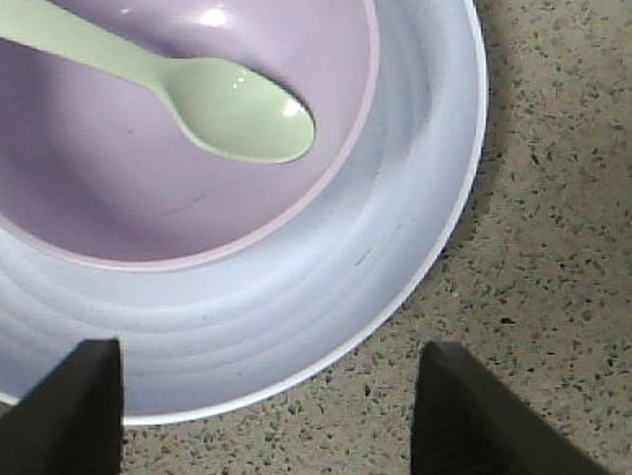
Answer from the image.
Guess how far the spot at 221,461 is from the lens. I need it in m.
0.247

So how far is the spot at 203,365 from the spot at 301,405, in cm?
3.4

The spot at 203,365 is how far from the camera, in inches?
9.4

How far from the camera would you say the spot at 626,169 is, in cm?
27.1

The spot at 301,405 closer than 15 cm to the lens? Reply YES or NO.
NO

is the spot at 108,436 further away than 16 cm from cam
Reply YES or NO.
NO

